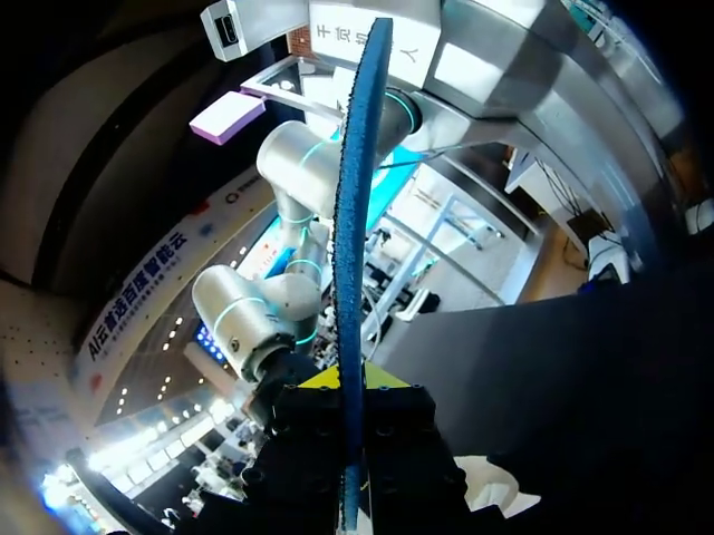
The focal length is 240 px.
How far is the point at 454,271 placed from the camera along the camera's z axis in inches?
121.60

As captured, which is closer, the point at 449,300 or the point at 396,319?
the point at 449,300

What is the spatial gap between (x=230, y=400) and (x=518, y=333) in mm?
6864

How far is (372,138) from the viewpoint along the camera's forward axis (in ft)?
0.18

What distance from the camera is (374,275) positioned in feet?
10.77

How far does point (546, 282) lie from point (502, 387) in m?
1.42

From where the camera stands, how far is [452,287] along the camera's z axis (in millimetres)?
2846

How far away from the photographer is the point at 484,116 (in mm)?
325

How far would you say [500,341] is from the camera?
37.4 cm

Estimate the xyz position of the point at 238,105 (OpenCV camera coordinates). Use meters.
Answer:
(-1.172, -1.683, 1.705)

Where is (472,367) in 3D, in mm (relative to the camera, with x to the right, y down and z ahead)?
(236, 190, 406)

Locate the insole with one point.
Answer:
(355, 256)

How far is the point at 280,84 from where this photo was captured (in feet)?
8.02

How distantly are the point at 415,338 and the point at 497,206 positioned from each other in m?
1.50

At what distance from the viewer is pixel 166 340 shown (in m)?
4.96

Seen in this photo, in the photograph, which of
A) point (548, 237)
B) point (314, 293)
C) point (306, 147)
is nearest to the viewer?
point (306, 147)

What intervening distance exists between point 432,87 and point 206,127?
233.5 centimetres

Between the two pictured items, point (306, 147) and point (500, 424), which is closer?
point (500, 424)
